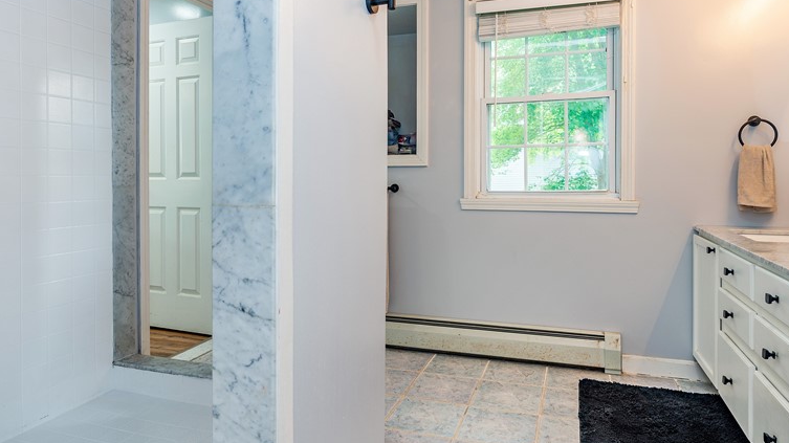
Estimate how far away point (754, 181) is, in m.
2.393
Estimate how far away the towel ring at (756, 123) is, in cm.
243.3
